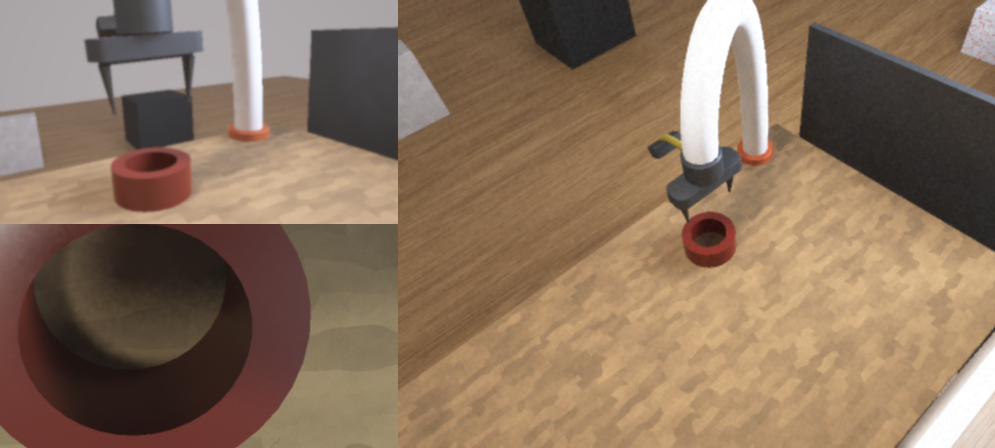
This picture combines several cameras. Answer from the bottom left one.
- Depth of the spot at pixel (x=288, y=441) from the viewer? A rough figure will do.
- Around 28 cm
- which of the spot at pixel (x=51, y=421) and the spot at pixel (x=319, y=240) does the camera see from farther away
- The spot at pixel (x=319, y=240)
- Which one's further back, the spot at pixel (x=310, y=394) or the spot at pixel (x=230, y=228)?
- The spot at pixel (x=310, y=394)
- Is the spot at pixel (x=46, y=320) nearer than 10 cm to the camera or not? Return a boolean.
- False
